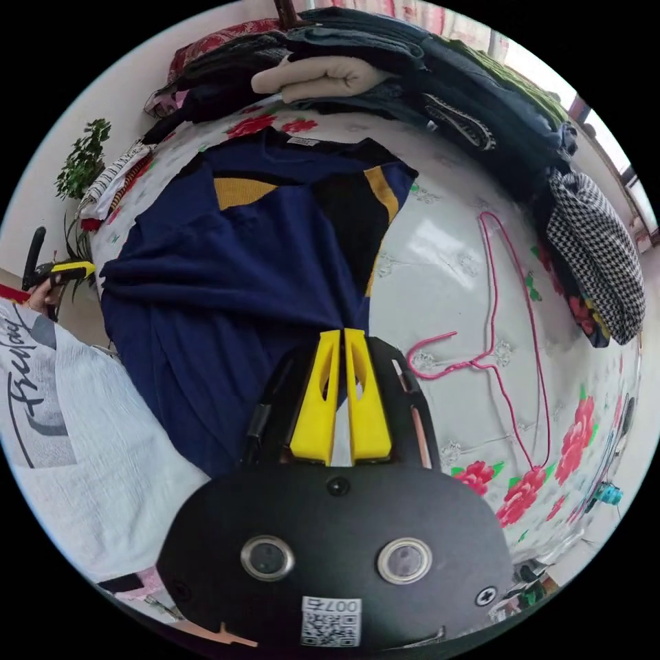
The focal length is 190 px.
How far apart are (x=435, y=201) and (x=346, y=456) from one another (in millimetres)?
360

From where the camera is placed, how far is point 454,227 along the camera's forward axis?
21.1 centimetres

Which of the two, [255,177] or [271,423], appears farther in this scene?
[255,177]

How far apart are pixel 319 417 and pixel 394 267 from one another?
19.5 centimetres

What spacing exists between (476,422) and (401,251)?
0.23 metres

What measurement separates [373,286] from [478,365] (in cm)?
15.3

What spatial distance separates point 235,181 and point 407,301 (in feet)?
1.13

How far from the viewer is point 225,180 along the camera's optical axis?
0.26 m

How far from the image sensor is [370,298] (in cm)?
20.4

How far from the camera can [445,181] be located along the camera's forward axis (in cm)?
22.5

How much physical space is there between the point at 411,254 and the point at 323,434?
0.22 meters

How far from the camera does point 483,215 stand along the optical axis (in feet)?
0.69

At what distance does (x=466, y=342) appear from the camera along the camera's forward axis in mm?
192

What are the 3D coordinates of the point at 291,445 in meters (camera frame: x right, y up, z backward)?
(-0.013, -0.038, -0.061)

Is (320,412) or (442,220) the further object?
(442,220)

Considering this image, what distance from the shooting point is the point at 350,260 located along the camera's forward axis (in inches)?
7.94

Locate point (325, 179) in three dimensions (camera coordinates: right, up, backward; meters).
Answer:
(-0.003, 0.220, -0.221)

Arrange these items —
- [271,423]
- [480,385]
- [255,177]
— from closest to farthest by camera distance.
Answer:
[271,423]
[480,385]
[255,177]

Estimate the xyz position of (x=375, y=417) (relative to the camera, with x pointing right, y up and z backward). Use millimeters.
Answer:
(18, -31, -68)

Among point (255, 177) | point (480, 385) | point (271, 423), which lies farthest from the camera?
point (255, 177)

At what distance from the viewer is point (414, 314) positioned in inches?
7.89

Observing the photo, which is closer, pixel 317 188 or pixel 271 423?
pixel 271 423

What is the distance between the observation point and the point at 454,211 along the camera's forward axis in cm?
21.5
